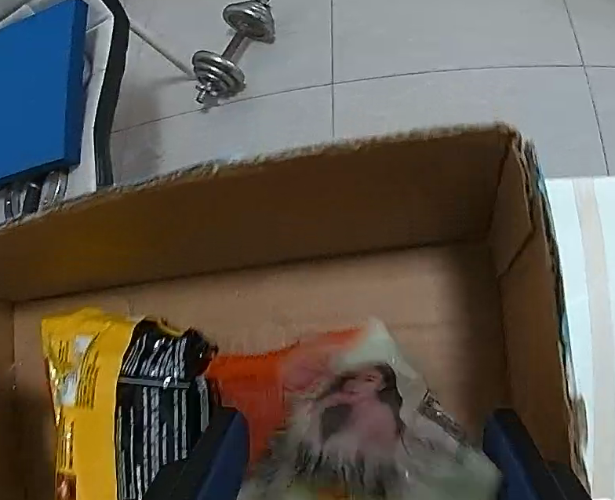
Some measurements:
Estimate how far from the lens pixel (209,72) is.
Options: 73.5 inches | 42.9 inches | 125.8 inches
42.9 inches

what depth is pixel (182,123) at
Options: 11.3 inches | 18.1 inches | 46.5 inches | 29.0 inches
46.5 inches

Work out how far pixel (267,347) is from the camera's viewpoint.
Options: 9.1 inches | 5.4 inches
9.1 inches

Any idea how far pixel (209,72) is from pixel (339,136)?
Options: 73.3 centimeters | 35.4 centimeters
35.4 centimeters

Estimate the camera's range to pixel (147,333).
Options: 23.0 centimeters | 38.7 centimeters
23.0 centimeters

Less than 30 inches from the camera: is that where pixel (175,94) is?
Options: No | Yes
No

